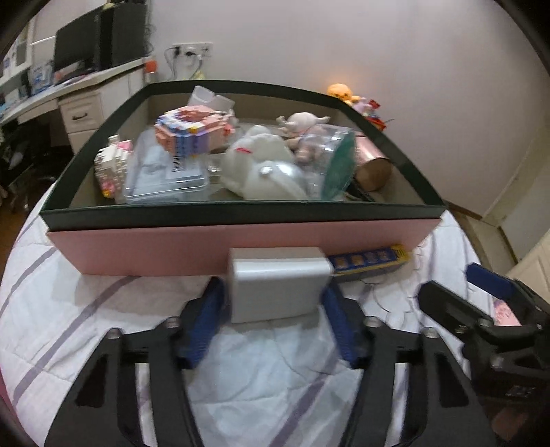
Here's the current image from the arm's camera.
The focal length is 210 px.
the point at (309, 367) z distance from camera - 97 mm
3D dist the point at (108, 178) to the point at (366, 211) - 167 mm
foreground pick, the point at (268, 149) vs the point at (438, 297) - the point at (438, 297)
the point at (438, 297) ↔ the point at (309, 367) distance - 79 mm
